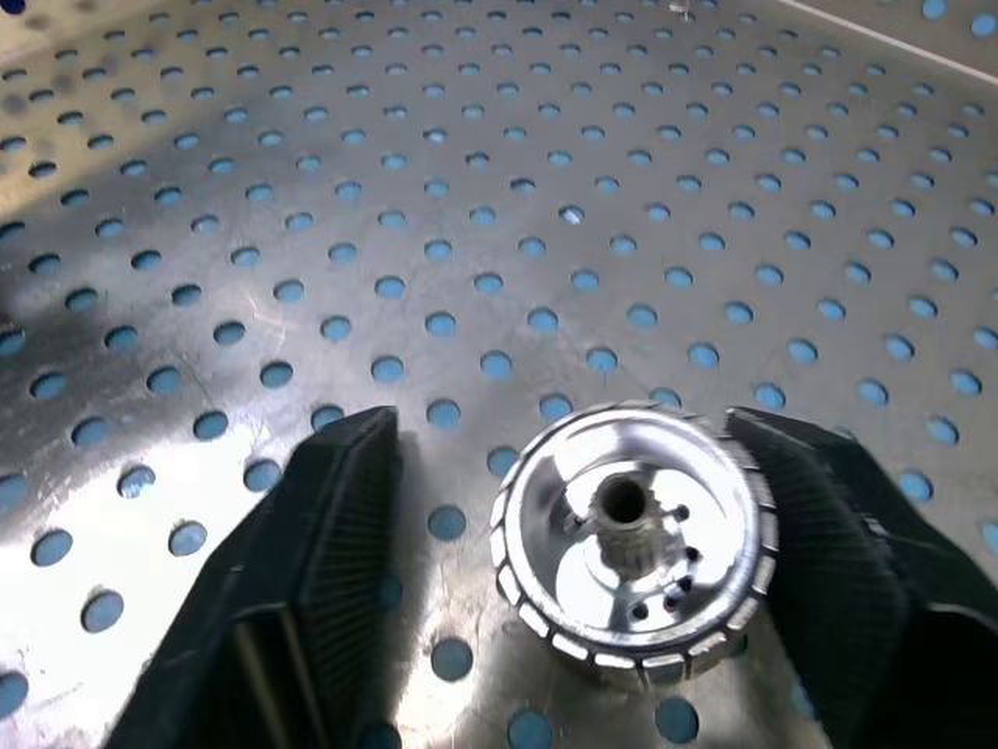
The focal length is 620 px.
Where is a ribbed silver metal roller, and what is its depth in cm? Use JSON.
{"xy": [635, 521], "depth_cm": 8.5}
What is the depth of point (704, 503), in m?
0.09
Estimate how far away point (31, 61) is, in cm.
17.0
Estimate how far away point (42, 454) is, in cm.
10.5
